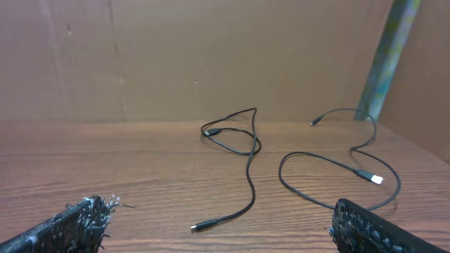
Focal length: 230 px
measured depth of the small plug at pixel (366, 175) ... 42.5 cm.
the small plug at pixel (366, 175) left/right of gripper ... Right.
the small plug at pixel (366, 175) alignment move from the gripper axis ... Right by 26.8 cm and down by 19.1 cm.
